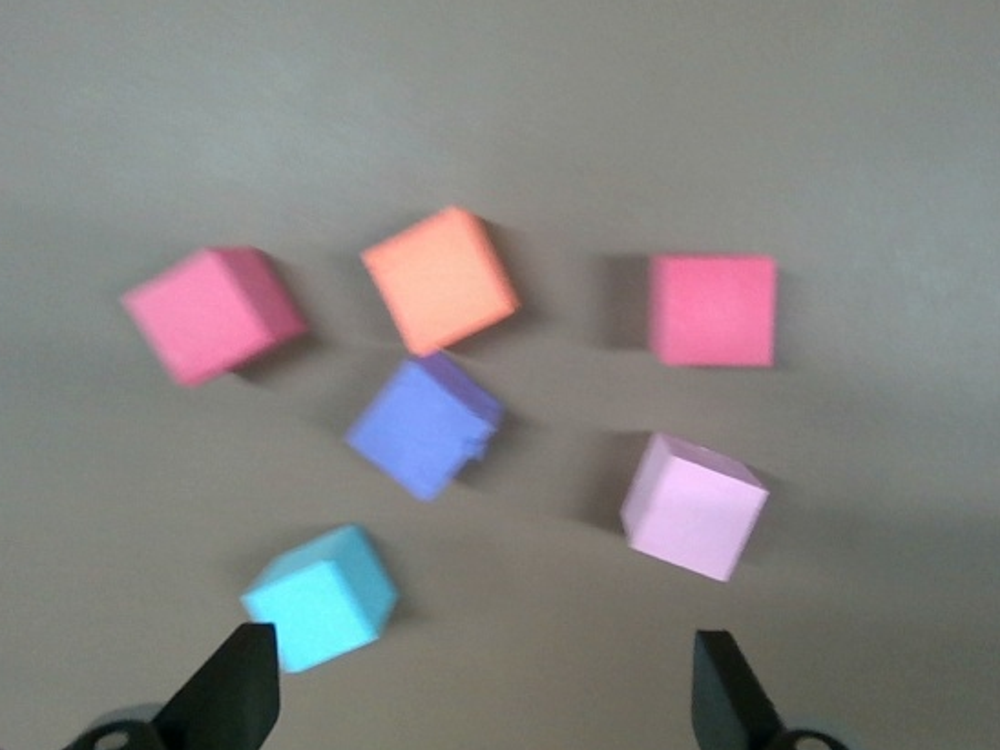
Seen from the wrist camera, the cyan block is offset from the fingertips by 0.118m left.
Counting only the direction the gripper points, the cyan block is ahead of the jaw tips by 0.259m.
